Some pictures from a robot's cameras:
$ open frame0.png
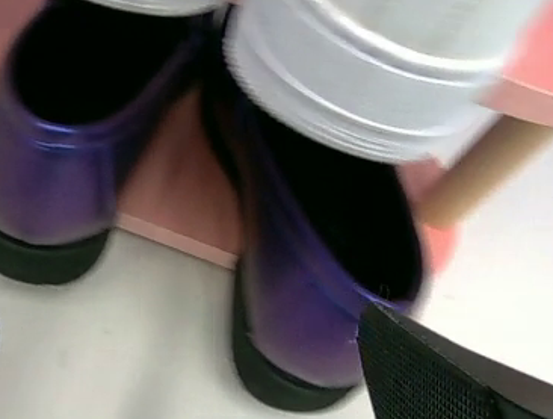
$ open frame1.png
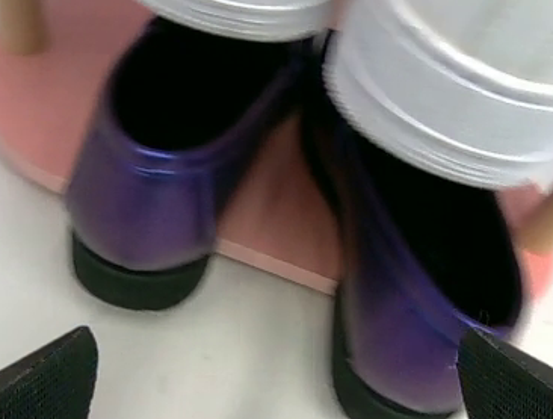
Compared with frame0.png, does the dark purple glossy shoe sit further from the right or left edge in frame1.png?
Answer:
left
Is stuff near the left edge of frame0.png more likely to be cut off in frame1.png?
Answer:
no
